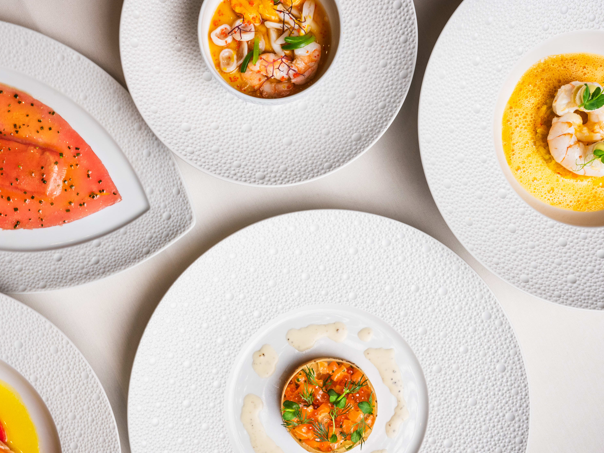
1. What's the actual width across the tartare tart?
approx. 7.0 centimetres
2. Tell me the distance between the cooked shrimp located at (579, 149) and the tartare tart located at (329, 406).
approx. 25.5 centimetres
